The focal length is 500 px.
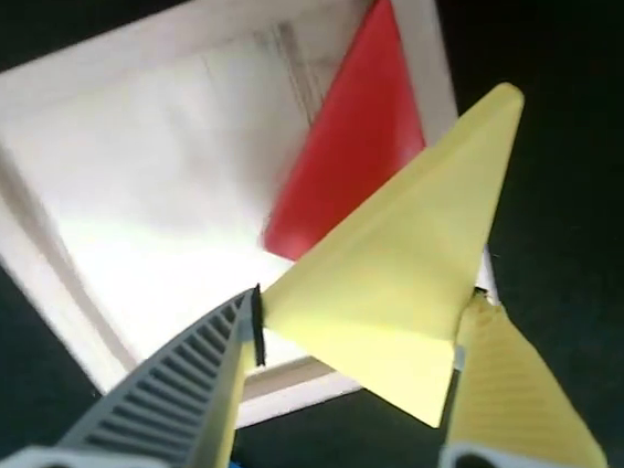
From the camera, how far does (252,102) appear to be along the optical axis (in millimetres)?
125

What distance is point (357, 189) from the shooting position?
0.14m

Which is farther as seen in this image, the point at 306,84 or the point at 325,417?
the point at 325,417

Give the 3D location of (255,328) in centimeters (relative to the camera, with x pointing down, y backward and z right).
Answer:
(2.2, -11.5, -1.3)

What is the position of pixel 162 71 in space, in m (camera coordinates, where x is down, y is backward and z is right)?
(-0.039, -0.118, -0.035)

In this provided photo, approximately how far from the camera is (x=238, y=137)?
129 millimetres

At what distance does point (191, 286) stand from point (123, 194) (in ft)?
0.11

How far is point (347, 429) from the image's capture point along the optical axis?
0.18 meters

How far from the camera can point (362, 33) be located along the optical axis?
119mm

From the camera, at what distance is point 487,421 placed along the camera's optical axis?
8.7 centimetres

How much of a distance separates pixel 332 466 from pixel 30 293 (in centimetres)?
12.3

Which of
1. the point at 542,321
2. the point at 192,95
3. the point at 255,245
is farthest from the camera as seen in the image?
the point at 542,321

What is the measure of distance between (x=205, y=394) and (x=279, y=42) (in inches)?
3.18

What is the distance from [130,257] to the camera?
141 millimetres

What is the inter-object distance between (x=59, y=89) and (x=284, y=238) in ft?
0.22

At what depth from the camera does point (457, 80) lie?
12.9 centimetres

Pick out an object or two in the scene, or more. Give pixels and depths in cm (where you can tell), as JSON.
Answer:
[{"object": "square wooden tray", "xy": [140, 180], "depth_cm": 13.2}, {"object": "red triangle", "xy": [362, 136], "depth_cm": 13.0}, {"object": "yellow triangle", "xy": [395, 263]}]
